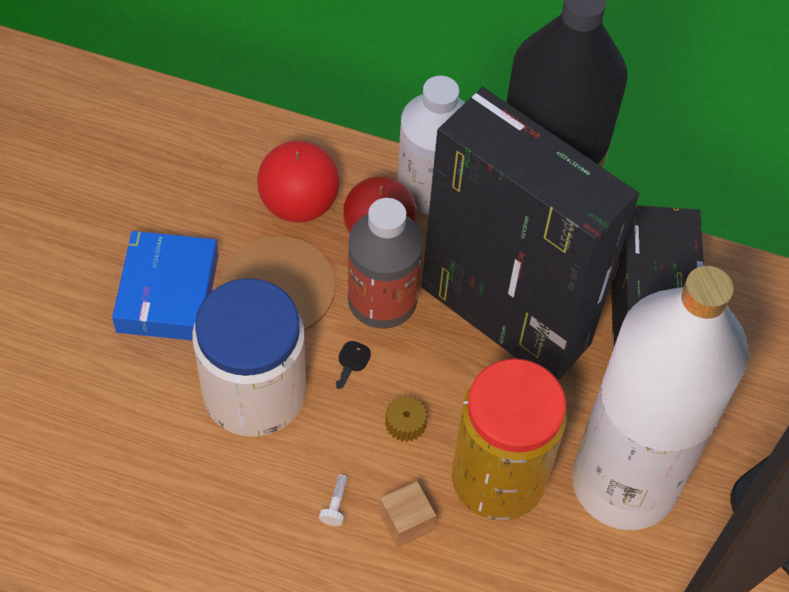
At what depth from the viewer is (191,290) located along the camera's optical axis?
1238 millimetres

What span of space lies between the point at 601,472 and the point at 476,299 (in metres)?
0.194

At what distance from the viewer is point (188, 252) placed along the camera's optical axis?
125.7cm

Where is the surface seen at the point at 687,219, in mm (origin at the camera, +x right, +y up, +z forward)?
(248, 65, 1235)

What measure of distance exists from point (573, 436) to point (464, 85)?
135.2 centimetres

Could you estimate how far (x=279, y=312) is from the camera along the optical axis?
112.2cm

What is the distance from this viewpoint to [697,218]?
1236 millimetres

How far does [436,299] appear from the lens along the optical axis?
127.4 cm

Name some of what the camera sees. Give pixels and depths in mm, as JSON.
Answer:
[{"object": "key", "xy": [352, 360], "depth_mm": 1237}, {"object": "bolt", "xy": [333, 510], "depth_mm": 1151}]

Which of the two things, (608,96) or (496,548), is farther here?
(496,548)

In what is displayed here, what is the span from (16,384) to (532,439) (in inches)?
17.70

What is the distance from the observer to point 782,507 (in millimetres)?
784

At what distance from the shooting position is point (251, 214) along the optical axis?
131.2cm

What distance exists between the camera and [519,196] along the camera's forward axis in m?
1.065

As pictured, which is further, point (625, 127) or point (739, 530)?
point (625, 127)

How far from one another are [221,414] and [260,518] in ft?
0.291

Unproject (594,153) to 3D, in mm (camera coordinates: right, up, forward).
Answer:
(157, 112, 1141)

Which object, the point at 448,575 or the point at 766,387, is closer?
the point at 448,575
